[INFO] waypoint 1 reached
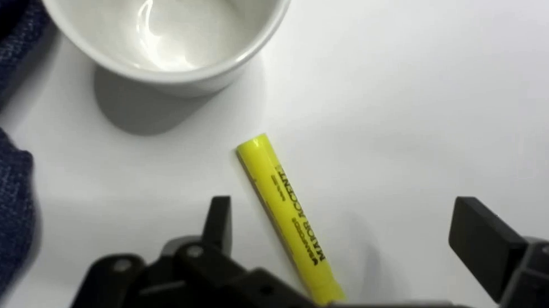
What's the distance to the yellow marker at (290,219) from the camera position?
approximately 22.5 centimetres
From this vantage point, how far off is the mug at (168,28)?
approximately 23.1 centimetres
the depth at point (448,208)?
approximately 25.6 centimetres
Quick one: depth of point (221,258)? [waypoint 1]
approximately 11.1 centimetres
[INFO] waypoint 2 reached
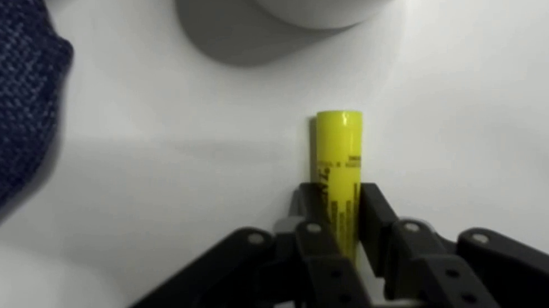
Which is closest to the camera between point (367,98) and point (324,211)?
point (324,211)
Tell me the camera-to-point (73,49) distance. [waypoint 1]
approximately 22.8 centimetres
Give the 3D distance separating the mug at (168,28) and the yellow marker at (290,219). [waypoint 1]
approximately 12.8 centimetres
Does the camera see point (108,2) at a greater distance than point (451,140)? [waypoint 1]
no
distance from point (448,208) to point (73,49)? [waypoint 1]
approximately 24.1 centimetres
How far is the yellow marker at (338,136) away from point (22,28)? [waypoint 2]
approximately 11.9 centimetres
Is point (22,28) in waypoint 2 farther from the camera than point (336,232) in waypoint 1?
no
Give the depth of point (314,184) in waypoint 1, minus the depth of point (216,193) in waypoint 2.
7.4 centimetres
